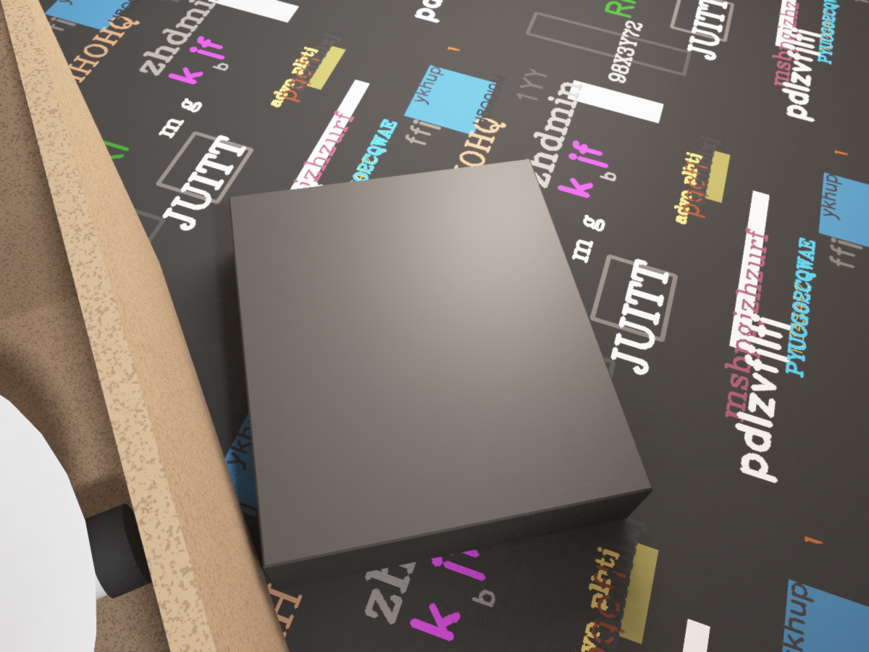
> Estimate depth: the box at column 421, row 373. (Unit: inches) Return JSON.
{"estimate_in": 12}
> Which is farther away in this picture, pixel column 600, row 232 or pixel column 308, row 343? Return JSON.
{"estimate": "pixel column 600, row 232"}
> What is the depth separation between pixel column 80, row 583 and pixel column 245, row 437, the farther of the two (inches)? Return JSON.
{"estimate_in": 5}
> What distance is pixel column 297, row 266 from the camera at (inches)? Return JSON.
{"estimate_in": 13}
